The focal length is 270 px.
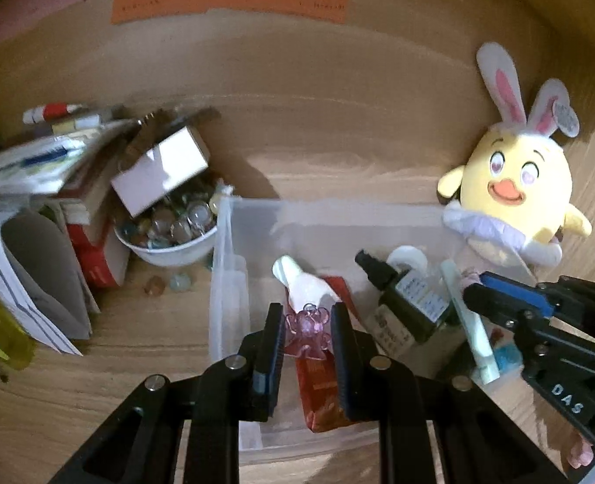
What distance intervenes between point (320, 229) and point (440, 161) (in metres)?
0.226

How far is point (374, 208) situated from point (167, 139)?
0.537 feet

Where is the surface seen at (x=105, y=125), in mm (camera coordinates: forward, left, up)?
(140, 135, 81)

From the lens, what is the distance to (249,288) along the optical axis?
0.224 metres

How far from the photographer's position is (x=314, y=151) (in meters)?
0.273

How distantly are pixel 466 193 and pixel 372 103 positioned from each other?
0.545 feet

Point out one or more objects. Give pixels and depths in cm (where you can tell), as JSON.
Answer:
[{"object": "dark dropper bottle", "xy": [402, 306], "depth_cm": 18.7}, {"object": "pale green stick", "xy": [469, 326], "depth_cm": 16.6}, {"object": "small pink translucent hair clip", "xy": [307, 336], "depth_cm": 12.5}, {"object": "clear plastic bin", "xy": [228, 293]}, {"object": "wooden bench", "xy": [134, 354], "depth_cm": 16.5}, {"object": "white tube", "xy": [303, 287], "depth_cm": 20.0}]

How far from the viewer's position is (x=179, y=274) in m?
0.212

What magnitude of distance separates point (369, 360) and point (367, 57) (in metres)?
0.256

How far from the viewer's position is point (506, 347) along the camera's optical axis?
0.526 feet

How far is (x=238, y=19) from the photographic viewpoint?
0.534ft

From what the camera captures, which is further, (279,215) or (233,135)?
(233,135)

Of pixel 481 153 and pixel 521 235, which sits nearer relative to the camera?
pixel 521 235

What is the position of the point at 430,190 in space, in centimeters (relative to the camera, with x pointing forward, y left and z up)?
(34.6, -18.9, 7.4)

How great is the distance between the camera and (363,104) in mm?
244

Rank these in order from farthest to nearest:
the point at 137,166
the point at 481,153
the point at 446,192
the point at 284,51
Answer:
the point at 446,192 > the point at 481,153 > the point at 284,51 > the point at 137,166

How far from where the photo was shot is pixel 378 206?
20.5cm

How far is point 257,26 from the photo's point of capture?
17.1cm
